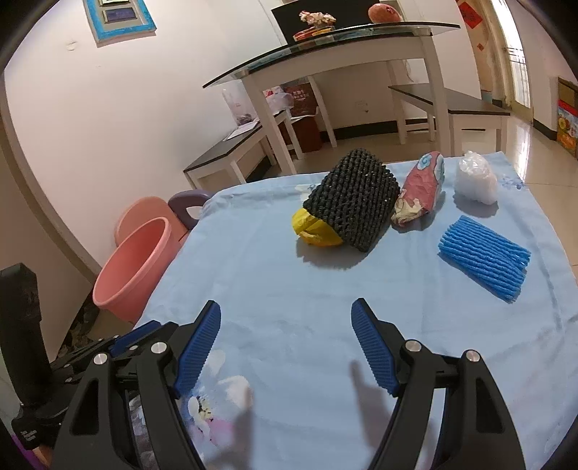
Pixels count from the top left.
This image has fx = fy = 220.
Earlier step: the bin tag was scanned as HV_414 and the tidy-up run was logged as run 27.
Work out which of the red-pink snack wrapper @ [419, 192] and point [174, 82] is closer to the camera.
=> red-pink snack wrapper @ [419, 192]
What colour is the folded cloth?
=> The folded cloth is blue.
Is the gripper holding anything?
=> No, it's empty.
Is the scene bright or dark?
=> Bright, evenly lit.
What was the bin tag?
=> HV_414
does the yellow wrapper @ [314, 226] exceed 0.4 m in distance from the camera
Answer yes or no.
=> no
